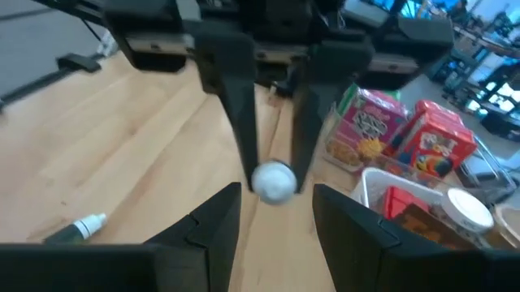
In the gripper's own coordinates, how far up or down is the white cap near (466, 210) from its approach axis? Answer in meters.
For the arm to point straight at the white cap near (466, 210), its up/down shift in gripper coordinates is 0.092m down.
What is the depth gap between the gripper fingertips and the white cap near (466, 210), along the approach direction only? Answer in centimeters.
Something like 12.3cm.
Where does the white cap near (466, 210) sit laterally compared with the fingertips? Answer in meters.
Roughly 0.194m to the right for the white cap near (466, 210).
